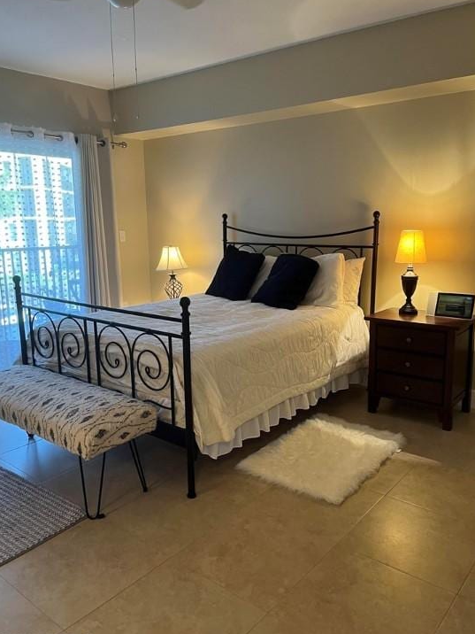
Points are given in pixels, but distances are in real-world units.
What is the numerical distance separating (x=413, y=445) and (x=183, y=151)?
141 inches

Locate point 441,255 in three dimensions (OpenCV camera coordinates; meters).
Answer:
(1.50, -0.45, 3.74)

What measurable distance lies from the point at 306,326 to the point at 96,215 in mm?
2564

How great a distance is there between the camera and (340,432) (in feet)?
10.9

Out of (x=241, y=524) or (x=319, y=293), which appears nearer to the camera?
(x=241, y=524)

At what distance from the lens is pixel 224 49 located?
3.84 m

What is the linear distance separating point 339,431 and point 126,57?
3258mm

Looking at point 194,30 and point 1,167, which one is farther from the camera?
point 1,167

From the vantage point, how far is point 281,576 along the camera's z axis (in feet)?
6.82

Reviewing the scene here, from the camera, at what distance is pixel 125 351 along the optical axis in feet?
9.59

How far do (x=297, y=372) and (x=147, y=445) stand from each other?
108cm

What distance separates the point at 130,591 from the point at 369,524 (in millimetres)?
1118

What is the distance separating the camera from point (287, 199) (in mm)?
4502

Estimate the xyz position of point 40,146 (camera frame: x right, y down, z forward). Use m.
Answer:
(-1.73, -1.49, 4.47)

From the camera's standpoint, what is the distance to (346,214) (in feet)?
13.7

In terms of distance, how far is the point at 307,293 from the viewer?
400 centimetres

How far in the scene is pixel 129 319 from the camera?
3.50 metres

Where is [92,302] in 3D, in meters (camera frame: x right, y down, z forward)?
(-1.42, -0.14, 4.99)

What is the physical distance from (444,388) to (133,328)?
206 centimetres

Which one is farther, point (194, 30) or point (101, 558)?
point (194, 30)

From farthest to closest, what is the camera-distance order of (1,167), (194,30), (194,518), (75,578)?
(1,167), (194,30), (194,518), (75,578)

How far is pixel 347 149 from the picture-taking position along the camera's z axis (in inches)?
161

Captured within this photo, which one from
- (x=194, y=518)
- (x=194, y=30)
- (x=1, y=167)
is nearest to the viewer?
(x=194, y=518)
